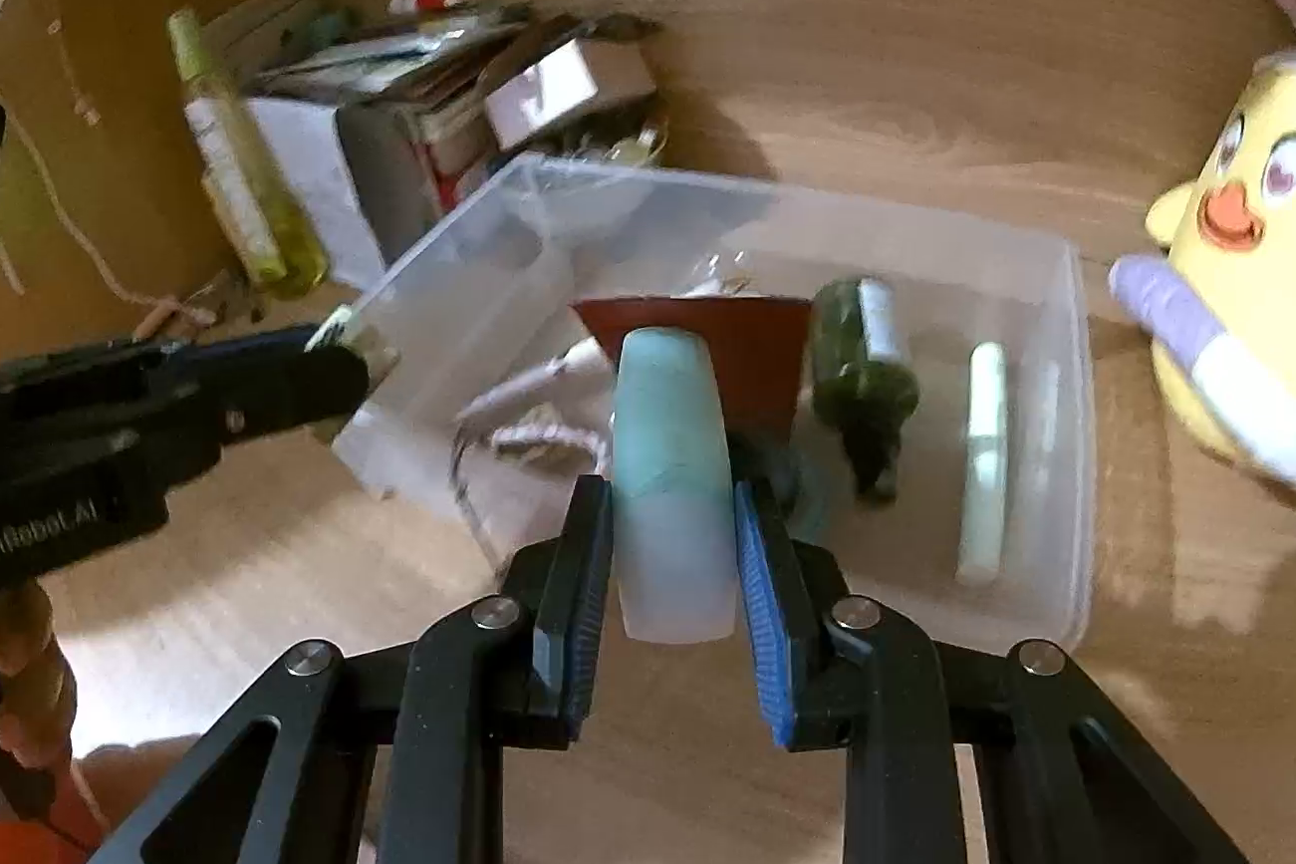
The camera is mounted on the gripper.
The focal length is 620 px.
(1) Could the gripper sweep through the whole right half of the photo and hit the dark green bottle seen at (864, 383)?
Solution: yes
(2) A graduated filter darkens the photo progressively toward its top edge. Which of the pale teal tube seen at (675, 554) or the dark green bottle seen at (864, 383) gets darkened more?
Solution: the dark green bottle
